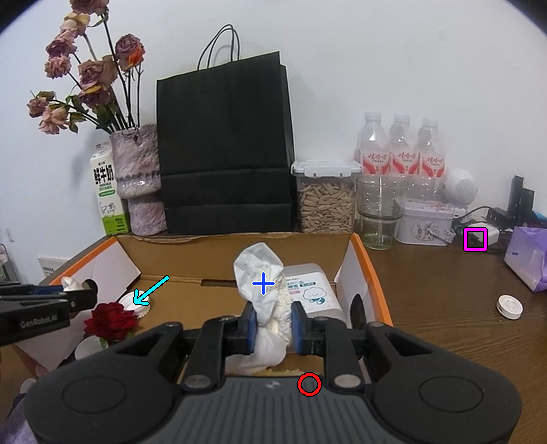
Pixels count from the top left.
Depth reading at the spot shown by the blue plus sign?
Around 5.3 inches
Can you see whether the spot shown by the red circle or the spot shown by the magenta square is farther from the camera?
The spot shown by the magenta square
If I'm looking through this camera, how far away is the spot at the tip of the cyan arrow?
Around 10.5 inches
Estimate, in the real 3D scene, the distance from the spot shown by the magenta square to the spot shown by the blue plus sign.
Around 17.8 inches
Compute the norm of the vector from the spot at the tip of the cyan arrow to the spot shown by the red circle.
Around 10.9 inches
